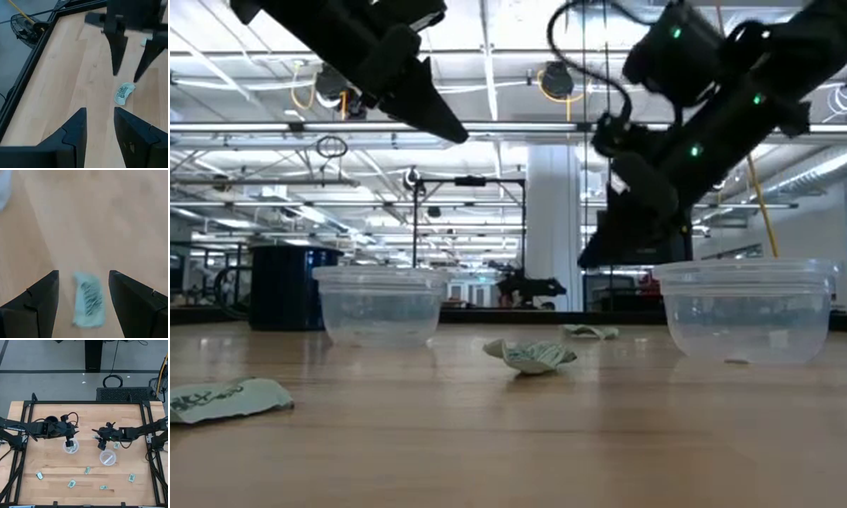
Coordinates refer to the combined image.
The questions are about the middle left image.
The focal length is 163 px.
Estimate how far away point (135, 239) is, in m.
0.199
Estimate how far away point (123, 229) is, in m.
0.205
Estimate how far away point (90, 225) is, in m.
0.206
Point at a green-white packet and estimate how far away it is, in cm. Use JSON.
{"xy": [88, 300], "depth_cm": 16.3}
